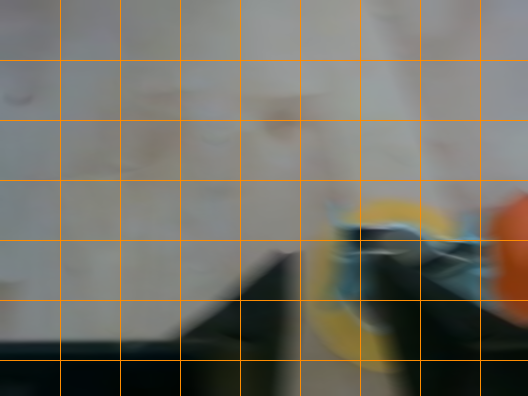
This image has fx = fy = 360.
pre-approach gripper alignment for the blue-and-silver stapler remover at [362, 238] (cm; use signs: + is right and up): +1, +0
